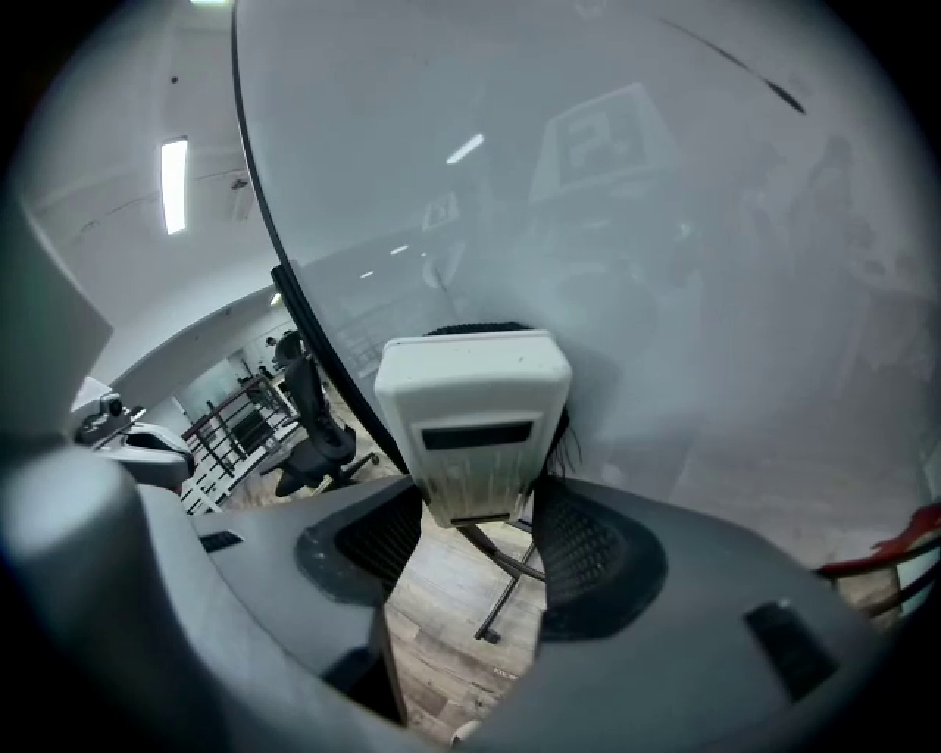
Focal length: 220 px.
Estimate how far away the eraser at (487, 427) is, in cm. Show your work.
True size ≈ 5.5 cm
Edge pixels: (393, 434), (557, 423)
Size in pixels = sqrt((557 - 393)^2 + (434 - 423)^2) = 164 px
Distance = focal length * true size / size in pixels = 220 * 5.5 / 164 = 7.4 cm
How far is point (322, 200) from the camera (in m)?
0.100
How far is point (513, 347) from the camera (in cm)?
6.8
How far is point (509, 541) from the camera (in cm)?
85.8
